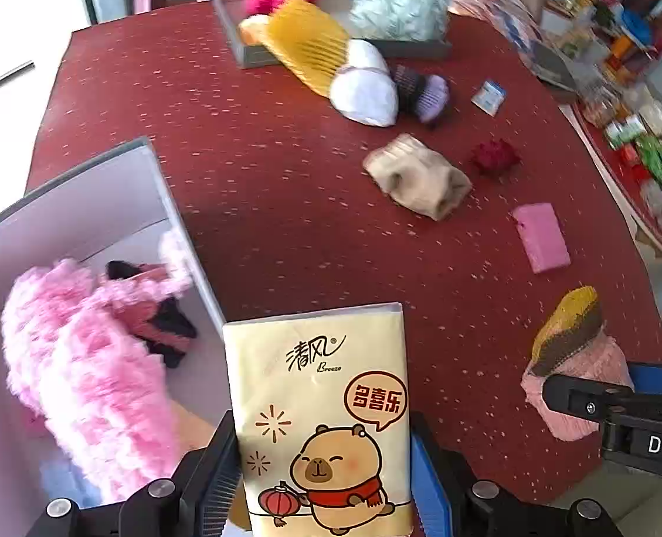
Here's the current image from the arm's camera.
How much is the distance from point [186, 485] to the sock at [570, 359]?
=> 16.9 cm
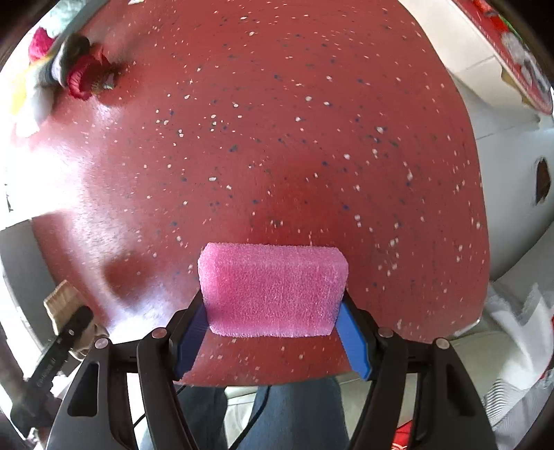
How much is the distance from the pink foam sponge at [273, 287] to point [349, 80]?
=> 10.4 cm
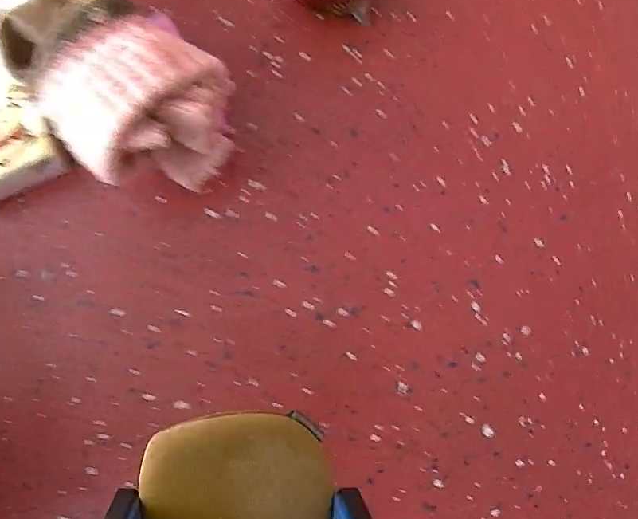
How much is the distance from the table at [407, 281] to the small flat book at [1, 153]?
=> 18.4 cm
